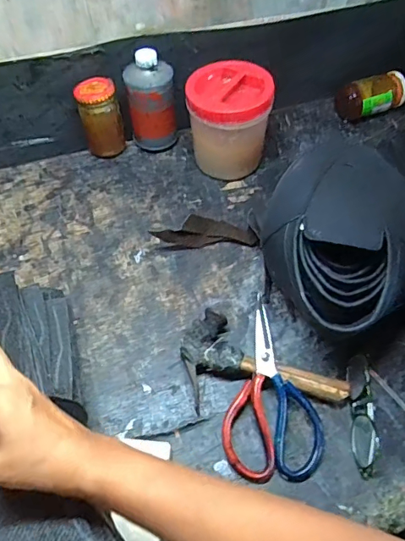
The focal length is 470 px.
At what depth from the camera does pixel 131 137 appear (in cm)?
76.2

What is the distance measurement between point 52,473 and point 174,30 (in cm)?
62.1

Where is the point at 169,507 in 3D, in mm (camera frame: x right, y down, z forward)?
(-22, 158, 326)

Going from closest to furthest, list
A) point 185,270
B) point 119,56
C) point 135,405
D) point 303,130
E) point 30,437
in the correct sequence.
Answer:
point 30,437
point 135,405
point 185,270
point 119,56
point 303,130

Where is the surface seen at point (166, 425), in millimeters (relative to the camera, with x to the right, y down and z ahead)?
(-40, 171, 535)

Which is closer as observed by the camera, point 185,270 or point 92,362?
point 92,362

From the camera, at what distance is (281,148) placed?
0.77m

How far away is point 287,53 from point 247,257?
37.2 centimetres

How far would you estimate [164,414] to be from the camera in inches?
21.32

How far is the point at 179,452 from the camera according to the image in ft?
1.70

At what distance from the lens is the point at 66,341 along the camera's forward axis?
0.53 meters

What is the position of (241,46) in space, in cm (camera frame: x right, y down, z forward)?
(6.3, -36.1, 74.3)

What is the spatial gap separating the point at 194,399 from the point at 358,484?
0.628 ft

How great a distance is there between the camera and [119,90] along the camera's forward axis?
72.6 cm

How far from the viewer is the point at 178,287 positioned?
2.072ft

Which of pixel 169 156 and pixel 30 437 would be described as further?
pixel 169 156

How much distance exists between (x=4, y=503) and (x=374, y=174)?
52.2 centimetres

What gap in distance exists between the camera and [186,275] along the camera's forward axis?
25.20 inches

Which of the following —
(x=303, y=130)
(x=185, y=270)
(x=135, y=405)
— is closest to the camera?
(x=135, y=405)

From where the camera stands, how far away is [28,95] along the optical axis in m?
0.71

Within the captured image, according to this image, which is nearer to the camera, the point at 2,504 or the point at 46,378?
the point at 2,504

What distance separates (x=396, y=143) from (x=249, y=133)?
0.28 meters

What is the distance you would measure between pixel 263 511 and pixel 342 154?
445mm
